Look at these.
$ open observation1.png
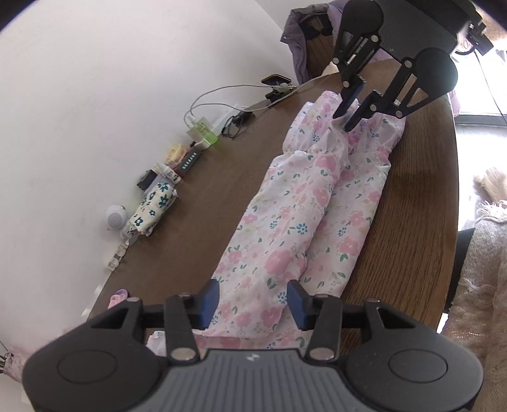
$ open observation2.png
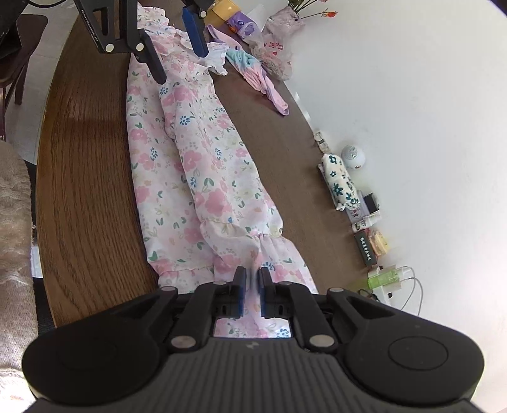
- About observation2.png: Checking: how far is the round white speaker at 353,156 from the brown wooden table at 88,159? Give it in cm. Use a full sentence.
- Measured in 3D, the distance from the round white speaker at 353,156 to the brown wooden table at 88,159 is 69.9 centimeters.
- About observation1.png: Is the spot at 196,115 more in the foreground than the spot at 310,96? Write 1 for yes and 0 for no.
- 0
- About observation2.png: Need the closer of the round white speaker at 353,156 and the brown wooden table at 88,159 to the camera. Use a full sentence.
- In the depth comparison of the round white speaker at 353,156 and the brown wooden table at 88,159, the closer one is the brown wooden table.
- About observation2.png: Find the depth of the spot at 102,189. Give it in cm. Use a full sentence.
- The camera is separated from the spot at 102,189 by 14.9 centimeters.
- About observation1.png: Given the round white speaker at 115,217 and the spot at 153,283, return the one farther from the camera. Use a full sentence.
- Of the pair the round white speaker at 115,217 and the spot at 153,283, the one farther out is the round white speaker at 115,217.
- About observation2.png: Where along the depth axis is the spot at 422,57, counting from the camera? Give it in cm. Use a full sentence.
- The camera sees the spot at 422,57 at a depth of 54.8 centimeters.
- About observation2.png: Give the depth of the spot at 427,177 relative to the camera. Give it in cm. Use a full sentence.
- The camera's distance to the spot at 427,177 comes out to 59.9 centimeters.
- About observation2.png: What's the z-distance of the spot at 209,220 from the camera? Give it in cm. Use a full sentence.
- The spot at 209,220 appears at a camera distance of 15.8 centimeters.
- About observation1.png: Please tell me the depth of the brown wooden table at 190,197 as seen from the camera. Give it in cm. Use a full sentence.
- In camera coordinates, the brown wooden table at 190,197 has a depth of 54.0 centimeters.
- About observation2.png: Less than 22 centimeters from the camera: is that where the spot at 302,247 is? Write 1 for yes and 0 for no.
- 0
